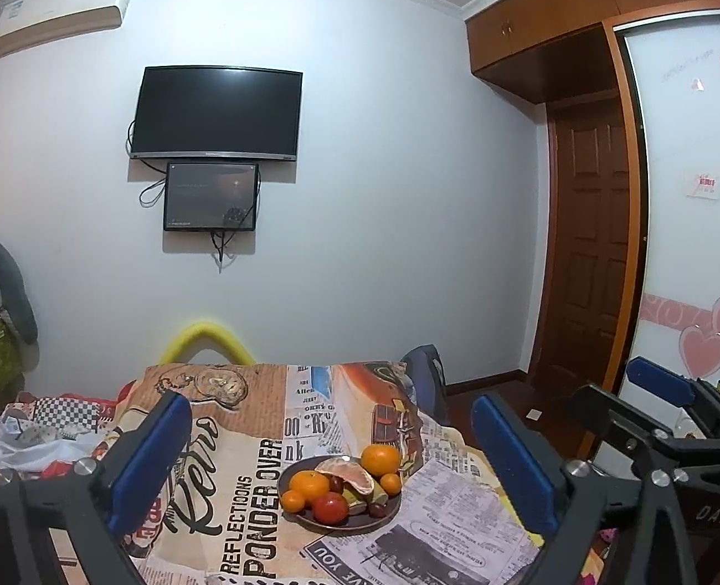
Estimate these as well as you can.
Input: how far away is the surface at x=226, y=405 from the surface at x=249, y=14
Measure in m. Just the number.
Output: 1.714
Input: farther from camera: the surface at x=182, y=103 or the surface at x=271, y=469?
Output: surface at x=182, y=103
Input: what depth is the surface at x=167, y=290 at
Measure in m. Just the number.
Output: 1.309
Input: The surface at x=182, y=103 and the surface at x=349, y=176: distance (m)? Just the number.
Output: 0.844
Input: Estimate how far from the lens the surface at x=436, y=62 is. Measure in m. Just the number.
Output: 1.620
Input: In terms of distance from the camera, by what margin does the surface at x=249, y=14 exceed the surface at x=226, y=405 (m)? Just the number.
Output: 0.539
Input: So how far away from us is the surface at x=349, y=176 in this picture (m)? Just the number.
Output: 1.550
